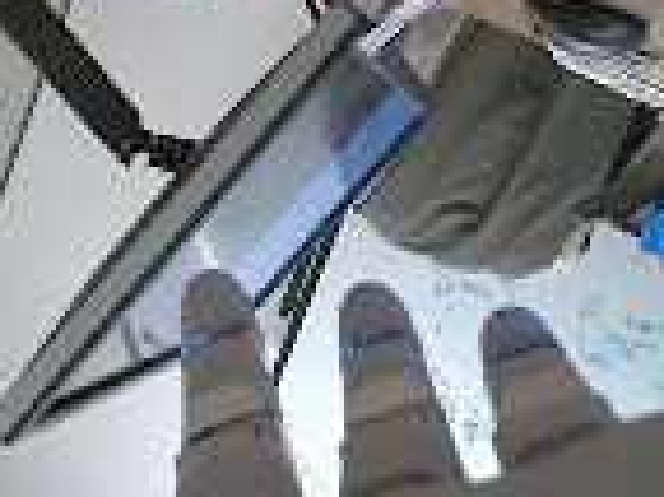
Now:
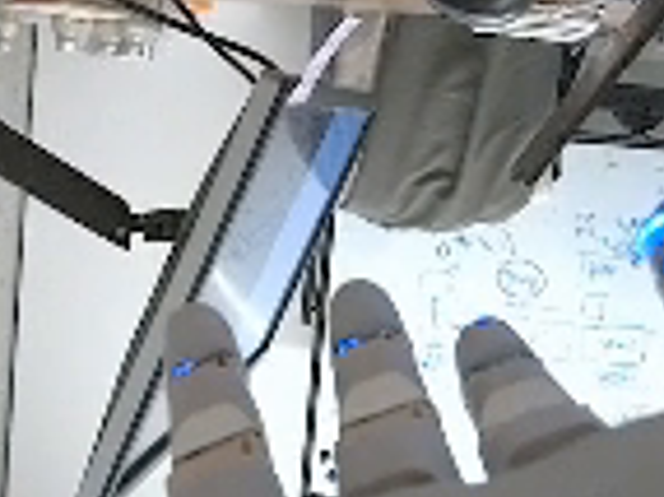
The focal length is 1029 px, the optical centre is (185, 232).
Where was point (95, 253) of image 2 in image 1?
[90, 165]
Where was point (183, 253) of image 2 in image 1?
[179, 192]
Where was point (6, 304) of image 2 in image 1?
out of view
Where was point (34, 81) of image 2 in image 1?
out of view
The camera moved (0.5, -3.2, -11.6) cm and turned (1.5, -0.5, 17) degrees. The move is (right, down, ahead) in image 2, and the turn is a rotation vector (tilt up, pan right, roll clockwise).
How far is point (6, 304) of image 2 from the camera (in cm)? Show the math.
Same point in image 1: out of view, so can't triangulate
Estimated depth: about 262.8 cm
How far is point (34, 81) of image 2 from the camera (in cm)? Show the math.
Same point in image 1: out of view, so can't triangulate
Estimated depth: about 264.8 cm
